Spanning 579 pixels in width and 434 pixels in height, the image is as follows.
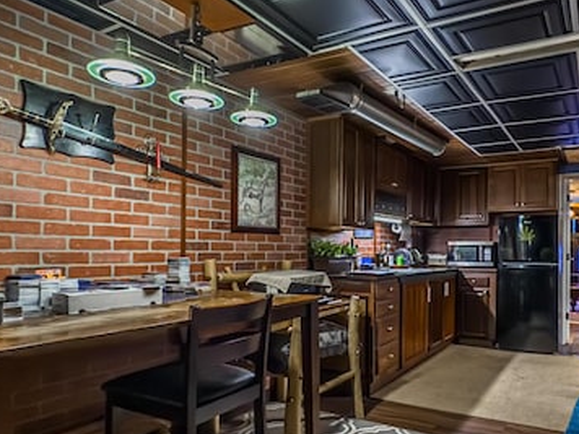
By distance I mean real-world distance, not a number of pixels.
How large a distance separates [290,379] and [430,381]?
1894 mm

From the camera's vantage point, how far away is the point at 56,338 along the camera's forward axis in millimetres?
1340

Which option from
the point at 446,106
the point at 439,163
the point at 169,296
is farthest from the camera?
the point at 439,163

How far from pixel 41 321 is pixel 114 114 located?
1.28 m

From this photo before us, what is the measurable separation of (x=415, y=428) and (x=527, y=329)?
2.84m

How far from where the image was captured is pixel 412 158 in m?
5.00

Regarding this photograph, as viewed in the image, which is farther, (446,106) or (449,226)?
(449,226)

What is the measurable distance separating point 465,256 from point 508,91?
9.01 ft

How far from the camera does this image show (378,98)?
3298 millimetres

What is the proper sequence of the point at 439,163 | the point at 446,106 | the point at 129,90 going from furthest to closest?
the point at 439,163 → the point at 446,106 → the point at 129,90

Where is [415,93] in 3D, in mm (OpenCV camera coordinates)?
(928, -882, 3100)

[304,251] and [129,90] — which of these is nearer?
[129,90]

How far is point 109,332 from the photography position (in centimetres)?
143

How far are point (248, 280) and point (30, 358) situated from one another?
1747mm

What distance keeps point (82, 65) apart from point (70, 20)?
8.2 inches

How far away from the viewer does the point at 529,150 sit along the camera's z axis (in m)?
4.58

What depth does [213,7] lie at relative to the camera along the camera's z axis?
2.23 m

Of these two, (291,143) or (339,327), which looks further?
(291,143)

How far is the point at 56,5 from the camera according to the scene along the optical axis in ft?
7.66

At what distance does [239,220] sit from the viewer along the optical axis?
10.7ft

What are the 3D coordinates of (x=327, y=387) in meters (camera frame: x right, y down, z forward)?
(0.25, 1.06, 2.60)

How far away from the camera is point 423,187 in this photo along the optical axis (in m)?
5.31

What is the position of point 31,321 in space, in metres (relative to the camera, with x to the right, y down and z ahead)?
(-0.88, 0.38, 1.69)
